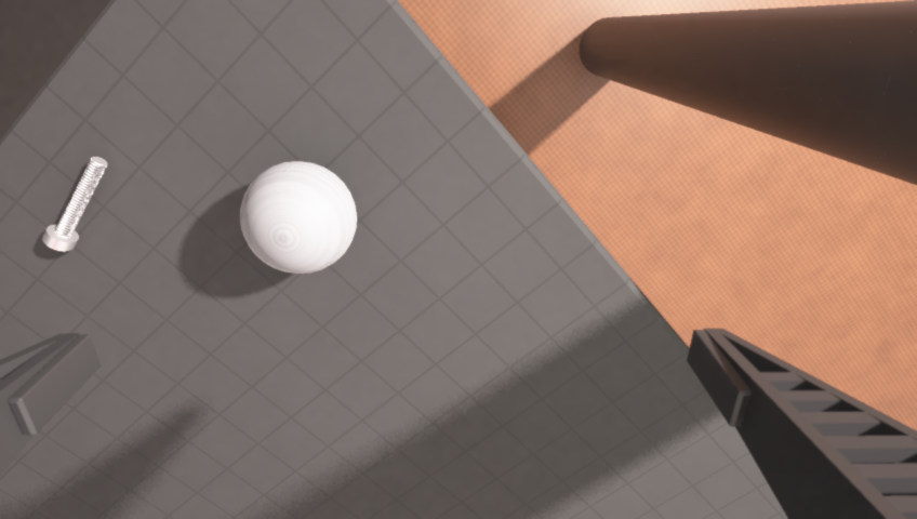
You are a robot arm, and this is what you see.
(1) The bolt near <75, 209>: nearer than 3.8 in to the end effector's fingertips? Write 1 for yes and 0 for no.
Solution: 0
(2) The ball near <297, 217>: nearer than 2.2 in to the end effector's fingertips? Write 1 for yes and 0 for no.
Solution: 0
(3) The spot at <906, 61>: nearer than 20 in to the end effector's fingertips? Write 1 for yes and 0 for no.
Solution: 1
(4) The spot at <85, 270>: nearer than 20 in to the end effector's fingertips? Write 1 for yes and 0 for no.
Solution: 1
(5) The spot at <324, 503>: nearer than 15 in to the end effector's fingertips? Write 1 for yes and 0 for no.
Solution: 1
